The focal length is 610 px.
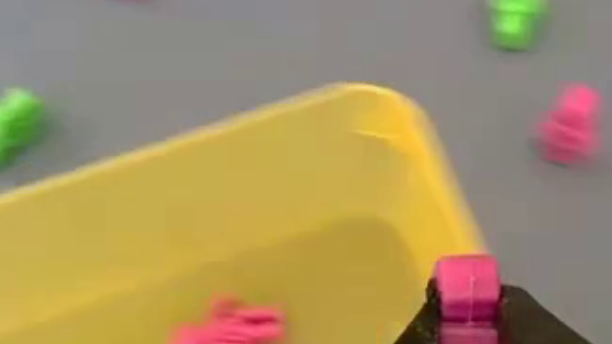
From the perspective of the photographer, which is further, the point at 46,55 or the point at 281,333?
the point at 46,55

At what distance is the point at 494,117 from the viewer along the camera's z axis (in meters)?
0.23

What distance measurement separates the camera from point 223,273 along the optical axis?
0.710 ft

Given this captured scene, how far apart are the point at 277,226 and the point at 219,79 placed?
3.22 inches

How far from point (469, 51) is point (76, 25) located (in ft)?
0.58

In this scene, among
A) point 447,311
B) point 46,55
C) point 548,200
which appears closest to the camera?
point 447,311

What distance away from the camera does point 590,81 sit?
23.3 cm

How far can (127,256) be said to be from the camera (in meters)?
0.20

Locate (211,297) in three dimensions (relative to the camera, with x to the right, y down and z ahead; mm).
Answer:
(-32, 43, 212)

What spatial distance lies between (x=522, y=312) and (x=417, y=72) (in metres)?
0.17

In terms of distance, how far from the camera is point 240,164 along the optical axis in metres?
0.18

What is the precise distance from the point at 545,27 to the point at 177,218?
0.552 feet

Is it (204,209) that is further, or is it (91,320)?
(91,320)

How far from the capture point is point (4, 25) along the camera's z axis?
302mm

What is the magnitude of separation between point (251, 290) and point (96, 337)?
5.4cm

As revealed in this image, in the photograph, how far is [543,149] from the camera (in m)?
0.22

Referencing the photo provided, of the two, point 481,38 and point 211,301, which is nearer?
point 211,301

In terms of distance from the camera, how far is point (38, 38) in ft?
0.97

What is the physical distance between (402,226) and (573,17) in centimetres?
12.4

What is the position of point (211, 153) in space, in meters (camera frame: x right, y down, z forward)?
(-0.025, -0.005, 0.173)

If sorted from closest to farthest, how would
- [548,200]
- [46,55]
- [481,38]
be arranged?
1. [548,200]
2. [481,38]
3. [46,55]

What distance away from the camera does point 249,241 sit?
216 millimetres

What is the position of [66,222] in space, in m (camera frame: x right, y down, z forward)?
(-0.067, 0.015, 0.181)
